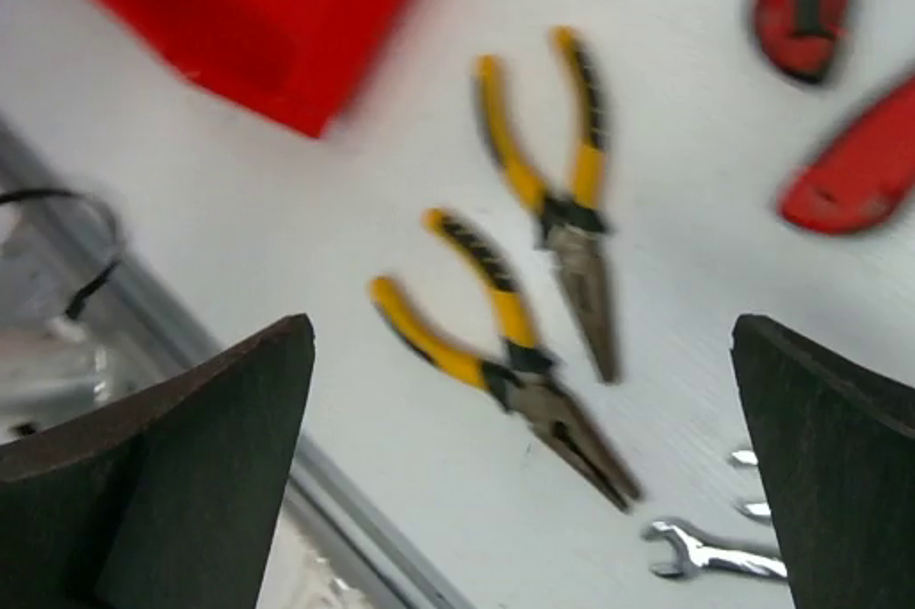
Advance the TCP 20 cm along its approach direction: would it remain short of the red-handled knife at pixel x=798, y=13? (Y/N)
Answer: N
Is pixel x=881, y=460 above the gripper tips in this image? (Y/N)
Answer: N
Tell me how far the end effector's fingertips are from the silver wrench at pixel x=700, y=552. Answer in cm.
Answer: about 19.9 cm
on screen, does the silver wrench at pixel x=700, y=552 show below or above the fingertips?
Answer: below
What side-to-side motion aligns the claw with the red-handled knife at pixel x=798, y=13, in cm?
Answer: 10.9 cm right
